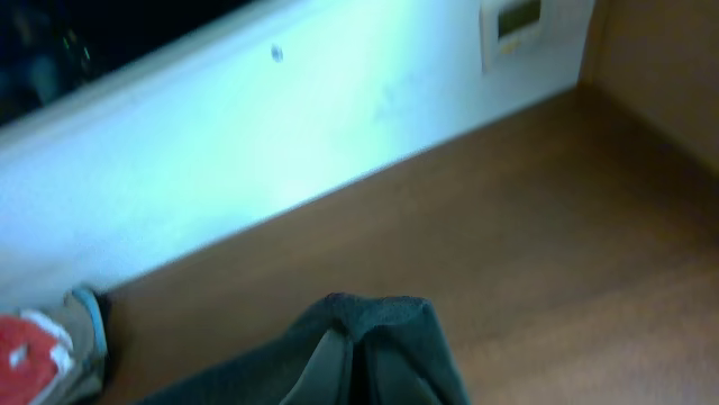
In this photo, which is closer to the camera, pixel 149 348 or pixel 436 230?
pixel 436 230

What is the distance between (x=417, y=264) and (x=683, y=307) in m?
0.376

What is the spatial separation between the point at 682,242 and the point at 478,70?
43.5cm

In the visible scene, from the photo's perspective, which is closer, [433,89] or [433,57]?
[433,57]

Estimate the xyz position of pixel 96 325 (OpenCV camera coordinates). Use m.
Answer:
(-0.537, 0.257, 0.744)

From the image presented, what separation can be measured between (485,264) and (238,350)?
1.535 feet

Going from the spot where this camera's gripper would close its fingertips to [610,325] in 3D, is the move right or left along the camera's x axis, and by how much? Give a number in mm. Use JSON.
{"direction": "right", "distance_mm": 358}

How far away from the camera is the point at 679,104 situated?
0.605 metres

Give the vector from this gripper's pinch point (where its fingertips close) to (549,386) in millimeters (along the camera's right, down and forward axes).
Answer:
(262, 215, 394)

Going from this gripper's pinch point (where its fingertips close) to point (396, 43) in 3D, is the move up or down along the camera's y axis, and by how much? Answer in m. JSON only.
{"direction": "up", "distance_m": 0.303}

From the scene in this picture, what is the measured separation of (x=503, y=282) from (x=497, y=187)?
195mm

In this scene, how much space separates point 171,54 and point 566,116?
747 millimetres

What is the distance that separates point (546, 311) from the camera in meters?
0.545

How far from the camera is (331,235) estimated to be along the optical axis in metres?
0.753

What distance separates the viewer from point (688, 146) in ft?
2.040

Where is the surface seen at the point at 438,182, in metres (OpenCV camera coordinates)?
(0.169, -0.038, 0.748)

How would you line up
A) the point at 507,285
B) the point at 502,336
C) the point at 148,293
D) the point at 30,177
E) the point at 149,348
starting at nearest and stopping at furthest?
the point at 502,336 → the point at 507,285 → the point at 30,177 → the point at 149,348 → the point at 148,293

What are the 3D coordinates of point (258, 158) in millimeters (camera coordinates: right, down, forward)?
(-191, -85, 716)

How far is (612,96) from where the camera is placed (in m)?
0.738

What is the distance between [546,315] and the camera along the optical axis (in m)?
0.541

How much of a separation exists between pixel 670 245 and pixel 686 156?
0.609ft

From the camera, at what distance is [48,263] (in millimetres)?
768

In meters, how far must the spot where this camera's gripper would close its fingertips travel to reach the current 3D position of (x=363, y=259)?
0.607

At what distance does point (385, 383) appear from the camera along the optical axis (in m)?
0.060

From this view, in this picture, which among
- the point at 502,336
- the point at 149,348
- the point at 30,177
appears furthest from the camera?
the point at 149,348

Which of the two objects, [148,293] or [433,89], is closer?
[433,89]

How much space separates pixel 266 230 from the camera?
32.22 inches
